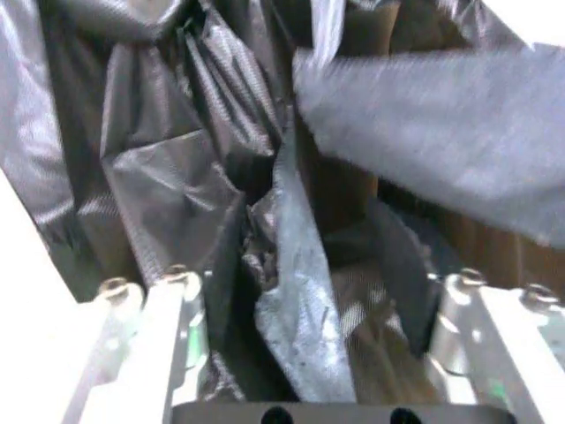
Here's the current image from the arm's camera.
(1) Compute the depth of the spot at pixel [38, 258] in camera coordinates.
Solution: 225 millimeters
